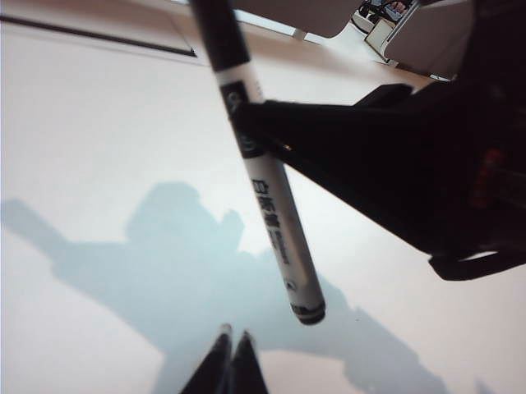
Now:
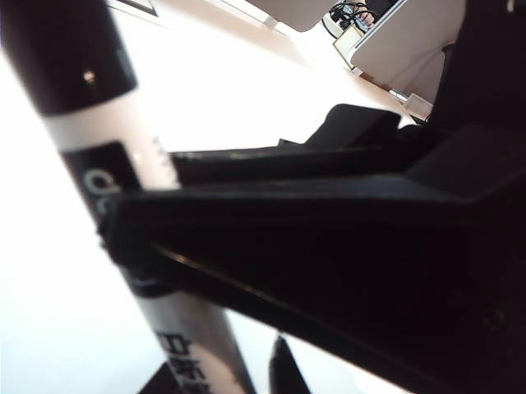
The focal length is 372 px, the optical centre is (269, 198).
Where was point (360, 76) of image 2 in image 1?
[396, 67]
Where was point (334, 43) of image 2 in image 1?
[366, 39]
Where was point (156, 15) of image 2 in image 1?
[195, 55]
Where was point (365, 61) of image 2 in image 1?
[399, 53]
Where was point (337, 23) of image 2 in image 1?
[367, 17]
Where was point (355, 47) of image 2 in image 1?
[387, 40]
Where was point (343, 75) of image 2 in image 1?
[378, 69]
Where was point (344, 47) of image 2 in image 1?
[377, 41]
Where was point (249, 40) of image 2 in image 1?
[281, 57]
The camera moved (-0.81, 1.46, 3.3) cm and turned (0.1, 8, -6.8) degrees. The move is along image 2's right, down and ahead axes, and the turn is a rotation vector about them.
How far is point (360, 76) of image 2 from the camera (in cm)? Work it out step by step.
Same point in image 1: (396, 67)
Lens distortion: small
Corrected for the turn = (396, 67) rotated by (-0.1, -8, 6.8) degrees = (354, 85)
Parallax in y = 85 - 76 = 9 px, too small to triangulate
Estimated depth ≈ 99.2 cm
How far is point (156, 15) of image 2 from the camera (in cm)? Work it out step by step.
Same point in image 1: (195, 55)
Lens distortion: small
Corrected for the turn = (195, 55) rotated by (-0.1, -8, 6.8) degrees = (158, 40)
Parallax in y = 40 - 15 = 25 px
Pixels from centre = 40 - 198 = -158 px
Depth = (focal length * move down - pixels from centre * move ahead) / parallax = (372 * 1.46 - (-158) * 3.3) / 25 = (543.12 - (-521.4)) / 25 = 1064.52 / 25 = 42.6 cm
